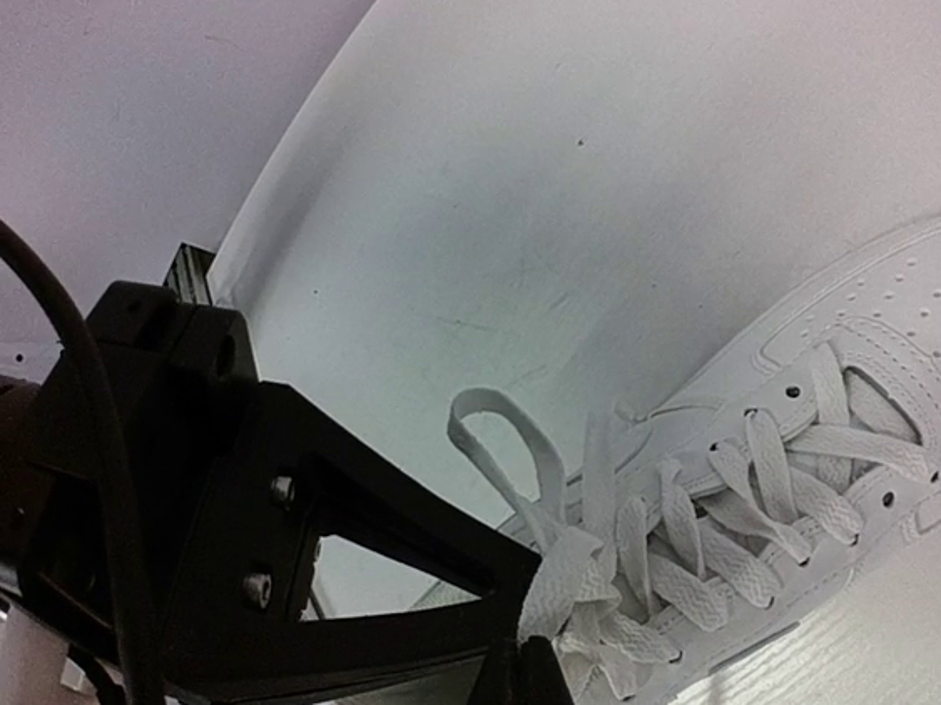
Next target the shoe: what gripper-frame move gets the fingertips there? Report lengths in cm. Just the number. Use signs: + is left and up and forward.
[-8.0, 1.8, 4.7]

